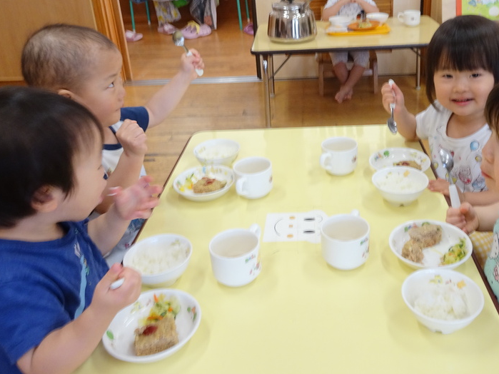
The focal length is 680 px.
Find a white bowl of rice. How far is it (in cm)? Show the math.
Pixel: (442, 299)
Opposite edges: (401, 287), (482, 310)
Apparent span = √((482 - 401)² + (310 - 287)²) = 84 px
Physical span ≈ 13.6 cm
Distance from the camera = focal length × physical span / apparent span = 680 × 13.6 / 84 = 110.1 cm
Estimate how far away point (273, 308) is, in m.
1.113
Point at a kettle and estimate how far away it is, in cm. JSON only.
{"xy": [293, 18], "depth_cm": 255.9}
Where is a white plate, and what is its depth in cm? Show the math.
Pixel: (140, 312)
Opposite edges: (103, 345), (200, 305)
Apparent span = √((200 - 103)² + (345 - 305)²) = 105 px
Physical span ≈ 16.7 cm
Distance from the camera = focal length × physical span / apparent span = 680 × 16.7 / 105 = 108.2 cm
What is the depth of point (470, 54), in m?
1.512
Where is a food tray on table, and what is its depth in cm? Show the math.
Pixel: (359, 32)
Opposite edges: (325, 31), (390, 30)
Apparent span = √((390 - 325)² + (31 - 30)²) = 65 px
Physical span ≈ 26.5 cm
Distance from the camera = focal length × physical span / apparent span = 680 × 26.5 / 65 = 277.2 cm
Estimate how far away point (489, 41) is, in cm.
150.4
